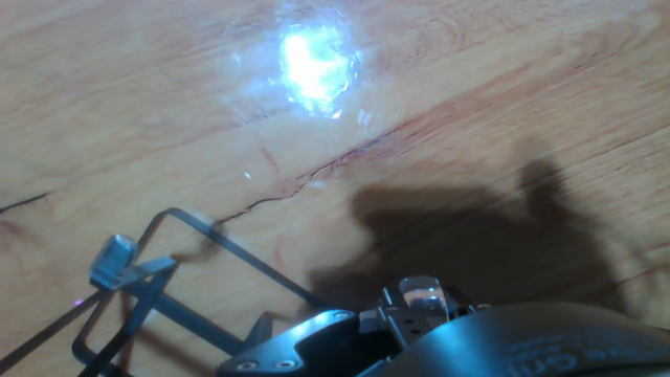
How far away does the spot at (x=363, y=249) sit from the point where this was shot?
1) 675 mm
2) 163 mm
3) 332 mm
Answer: 3
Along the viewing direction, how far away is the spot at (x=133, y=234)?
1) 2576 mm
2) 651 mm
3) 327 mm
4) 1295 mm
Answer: 3
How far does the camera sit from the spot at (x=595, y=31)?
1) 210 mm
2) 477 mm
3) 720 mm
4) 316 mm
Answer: 4
